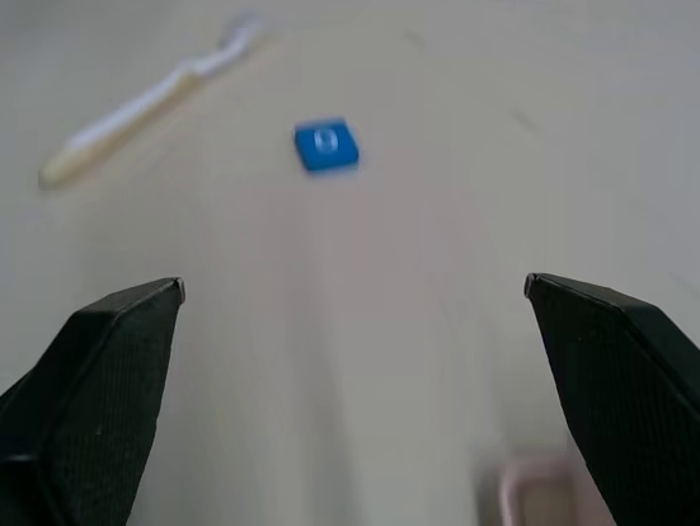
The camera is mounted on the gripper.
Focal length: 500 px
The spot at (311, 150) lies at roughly 0.301 m from the camera.
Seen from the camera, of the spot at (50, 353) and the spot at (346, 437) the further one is the spot at (346, 437).
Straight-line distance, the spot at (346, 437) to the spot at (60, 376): 0.170 m.
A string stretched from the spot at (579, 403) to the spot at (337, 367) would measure 0.158 m.
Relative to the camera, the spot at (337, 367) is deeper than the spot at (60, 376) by 0.172 m.
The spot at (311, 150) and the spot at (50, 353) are 0.249 m apart.
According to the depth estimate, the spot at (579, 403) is 0.084 m from the camera.
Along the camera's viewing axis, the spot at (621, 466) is 0.073 m out.
